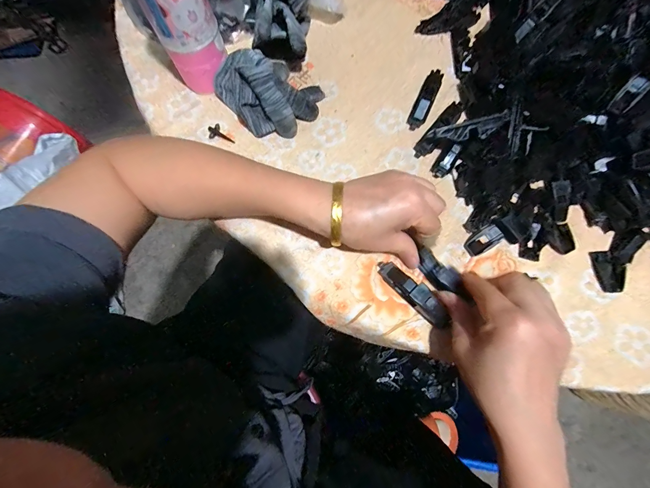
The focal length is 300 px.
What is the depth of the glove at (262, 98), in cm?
32.4
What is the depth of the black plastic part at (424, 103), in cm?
34.0
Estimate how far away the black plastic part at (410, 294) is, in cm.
27.9
